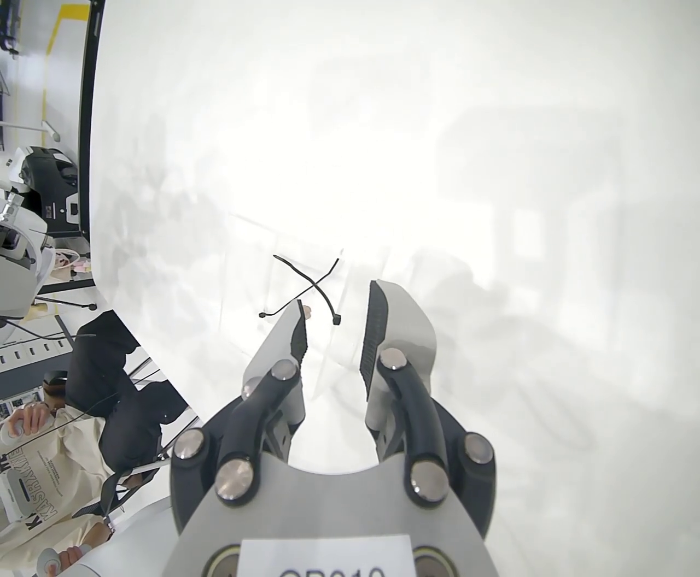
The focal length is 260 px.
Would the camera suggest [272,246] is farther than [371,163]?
Yes

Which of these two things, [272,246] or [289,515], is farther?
[272,246]

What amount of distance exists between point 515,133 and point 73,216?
225.4cm

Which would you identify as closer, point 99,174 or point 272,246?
point 272,246

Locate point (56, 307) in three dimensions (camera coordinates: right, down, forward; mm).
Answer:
(-2171, 245, 1888)

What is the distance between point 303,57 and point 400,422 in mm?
206

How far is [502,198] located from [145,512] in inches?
26.10

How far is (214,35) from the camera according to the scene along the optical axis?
7.75 inches

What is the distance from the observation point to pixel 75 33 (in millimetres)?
1323

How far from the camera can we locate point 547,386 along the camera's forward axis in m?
0.130

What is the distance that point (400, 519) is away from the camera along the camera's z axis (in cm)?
4.9

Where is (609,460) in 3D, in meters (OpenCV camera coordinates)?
(0.139, 0.096, 0.119)

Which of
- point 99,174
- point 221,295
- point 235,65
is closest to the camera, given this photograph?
point 235,65

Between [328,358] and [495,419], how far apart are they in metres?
0.114

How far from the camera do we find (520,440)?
141 millimetres

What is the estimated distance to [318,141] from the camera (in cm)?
17.0

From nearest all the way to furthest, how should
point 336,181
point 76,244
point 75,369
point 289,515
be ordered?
point 289,515
point 336,181
point 75,369
point 76,244

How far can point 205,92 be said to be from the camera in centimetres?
21.2

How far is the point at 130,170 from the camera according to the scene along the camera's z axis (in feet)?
0.959

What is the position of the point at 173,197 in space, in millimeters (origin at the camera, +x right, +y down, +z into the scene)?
(-166, -78, 260)

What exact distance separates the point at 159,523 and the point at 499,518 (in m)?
0.499

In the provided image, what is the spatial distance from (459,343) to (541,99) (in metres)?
0.126

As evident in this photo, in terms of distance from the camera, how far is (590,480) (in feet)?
0.408
